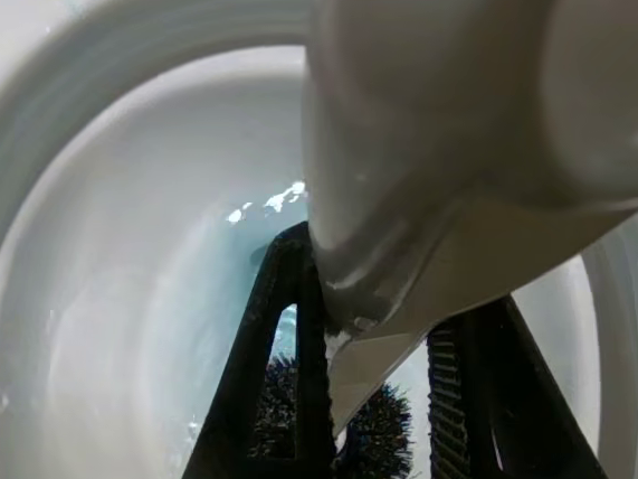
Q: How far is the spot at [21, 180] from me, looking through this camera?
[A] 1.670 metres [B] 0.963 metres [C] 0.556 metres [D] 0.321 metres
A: [D]
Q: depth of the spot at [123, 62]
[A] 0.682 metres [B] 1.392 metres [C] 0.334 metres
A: [C]
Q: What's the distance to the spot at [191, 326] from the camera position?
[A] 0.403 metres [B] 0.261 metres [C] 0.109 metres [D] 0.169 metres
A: [A]
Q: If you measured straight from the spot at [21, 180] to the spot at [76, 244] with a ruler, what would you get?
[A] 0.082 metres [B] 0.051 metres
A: [B]
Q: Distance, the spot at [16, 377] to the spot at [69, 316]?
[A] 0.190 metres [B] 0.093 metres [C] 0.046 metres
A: [C]
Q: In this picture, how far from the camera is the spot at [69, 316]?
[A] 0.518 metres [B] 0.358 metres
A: [B]
